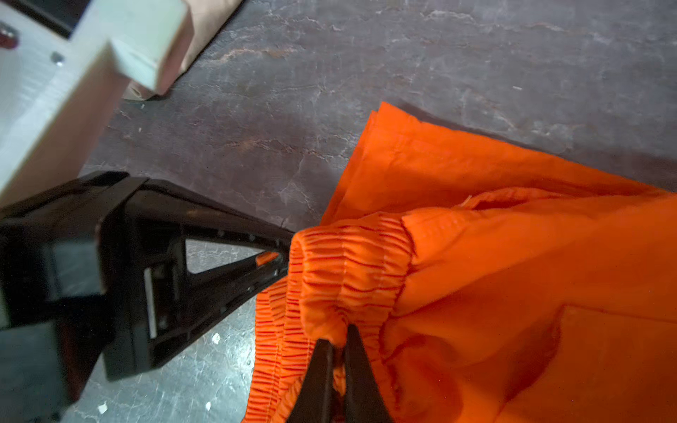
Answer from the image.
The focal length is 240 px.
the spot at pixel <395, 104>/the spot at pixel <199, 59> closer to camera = The spot at pixel <395, 104>
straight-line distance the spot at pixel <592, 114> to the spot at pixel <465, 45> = 104 millimetres
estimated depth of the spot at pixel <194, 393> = 186 millimetres
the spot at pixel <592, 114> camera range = 170 millimetres
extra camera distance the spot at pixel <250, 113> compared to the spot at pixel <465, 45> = 35 millimetres
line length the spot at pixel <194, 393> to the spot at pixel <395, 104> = 274 millimetres
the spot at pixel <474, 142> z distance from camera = 167 millimetres
